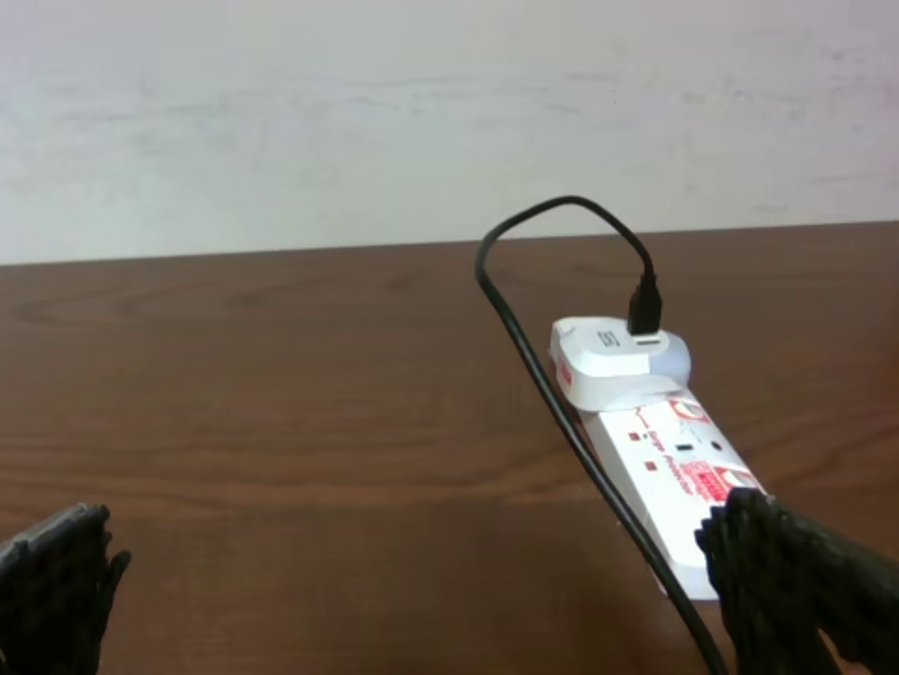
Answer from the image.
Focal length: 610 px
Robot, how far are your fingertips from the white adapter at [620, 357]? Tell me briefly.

roughly 266 millimeters

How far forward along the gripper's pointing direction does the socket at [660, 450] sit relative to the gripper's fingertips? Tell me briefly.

Something like 186 millimeters.

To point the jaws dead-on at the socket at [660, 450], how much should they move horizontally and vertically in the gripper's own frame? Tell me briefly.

It's 135 millimeters right and 111 millimeters down.

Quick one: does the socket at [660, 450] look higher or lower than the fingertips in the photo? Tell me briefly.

In the photo, the socket at [660, 450] appears higher than the fingertips.

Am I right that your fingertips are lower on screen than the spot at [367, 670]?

No.

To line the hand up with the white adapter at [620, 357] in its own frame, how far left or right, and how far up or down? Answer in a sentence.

It's 122 millimeters right and 77 millimeters down in the gripper's frame.

